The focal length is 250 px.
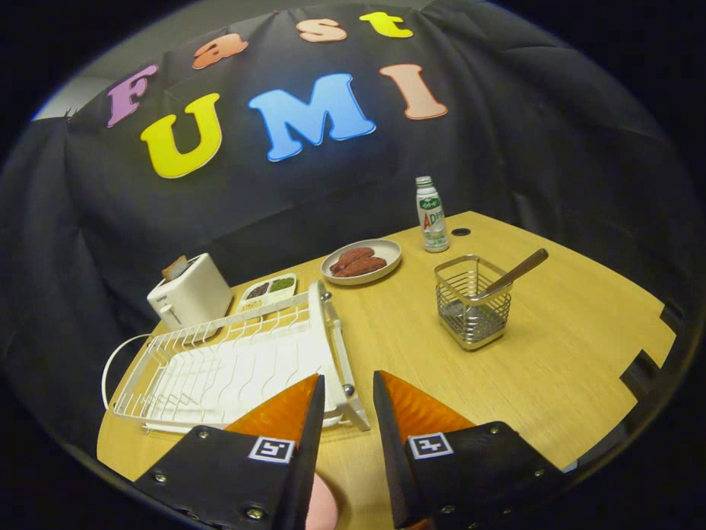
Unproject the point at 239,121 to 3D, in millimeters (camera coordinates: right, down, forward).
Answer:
(-357, -534, 606)

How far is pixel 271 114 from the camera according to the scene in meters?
0.619

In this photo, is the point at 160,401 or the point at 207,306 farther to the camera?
the point at 207,306

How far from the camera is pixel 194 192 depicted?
26.04 inches

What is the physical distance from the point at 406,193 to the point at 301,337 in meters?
0.630

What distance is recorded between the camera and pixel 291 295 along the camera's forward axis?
0.546m

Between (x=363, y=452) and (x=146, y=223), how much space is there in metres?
0.964

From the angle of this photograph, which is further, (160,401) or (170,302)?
(170,302)

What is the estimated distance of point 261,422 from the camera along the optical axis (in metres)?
0.079

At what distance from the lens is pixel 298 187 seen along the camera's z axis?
72.8 centimetres

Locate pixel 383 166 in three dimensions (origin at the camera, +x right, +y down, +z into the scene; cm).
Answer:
(9.9, -36.7, 74.3)

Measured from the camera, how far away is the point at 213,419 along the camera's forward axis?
0.802 ft

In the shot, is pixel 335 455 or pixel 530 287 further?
pixel 530 287

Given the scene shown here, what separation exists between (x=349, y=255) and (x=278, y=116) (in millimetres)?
557

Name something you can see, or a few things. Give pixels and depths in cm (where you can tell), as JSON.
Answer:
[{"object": "bench", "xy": [568, 350]}, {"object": "toaster", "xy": [188, 296], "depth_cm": 43.5}, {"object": "white dish rack", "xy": [220, 369], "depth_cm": 35.5}, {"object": "small tray", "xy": [269, 293], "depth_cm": 59.0}, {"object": "spoon", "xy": [513, 275], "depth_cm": 23.6}, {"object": "wire basket", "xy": [473, 301]}]

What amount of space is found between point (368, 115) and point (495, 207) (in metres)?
0.618

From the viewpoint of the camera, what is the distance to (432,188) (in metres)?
0.513

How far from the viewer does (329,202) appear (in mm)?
763
